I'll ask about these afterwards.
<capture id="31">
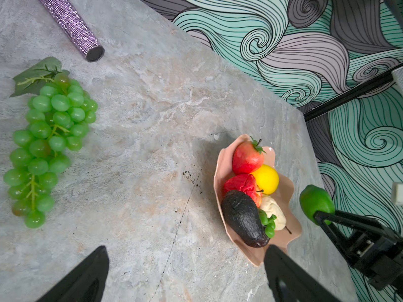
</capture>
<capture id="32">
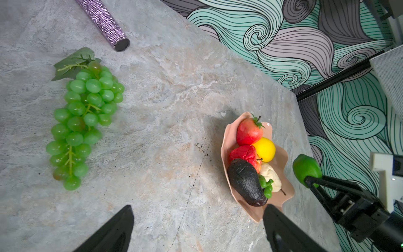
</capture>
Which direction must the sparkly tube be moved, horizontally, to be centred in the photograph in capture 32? Right
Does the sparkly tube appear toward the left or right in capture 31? Left
